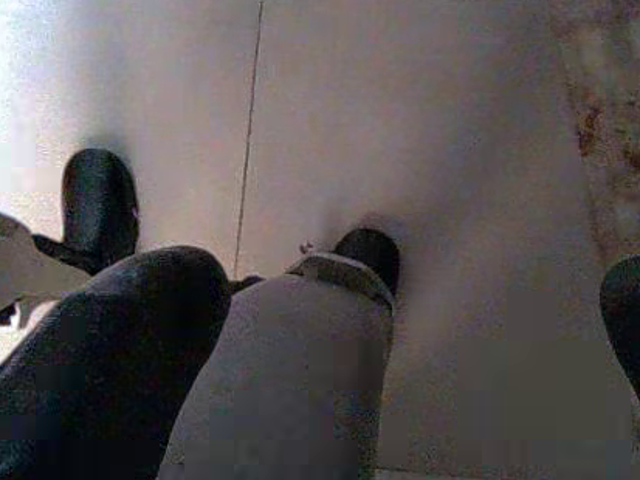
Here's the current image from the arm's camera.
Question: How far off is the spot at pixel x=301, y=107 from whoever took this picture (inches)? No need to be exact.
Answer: roughly 24 inches

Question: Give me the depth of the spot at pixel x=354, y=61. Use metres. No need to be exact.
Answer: roughly 0.60 metres

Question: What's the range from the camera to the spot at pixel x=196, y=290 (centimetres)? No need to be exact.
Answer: roughly 10 centimetres

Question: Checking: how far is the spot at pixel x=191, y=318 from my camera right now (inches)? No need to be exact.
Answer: roughly 4 inches

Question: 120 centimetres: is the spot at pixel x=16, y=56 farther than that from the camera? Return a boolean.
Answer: false

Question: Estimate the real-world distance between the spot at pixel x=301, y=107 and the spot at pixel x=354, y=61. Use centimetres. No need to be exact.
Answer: roughly 7 centimetres

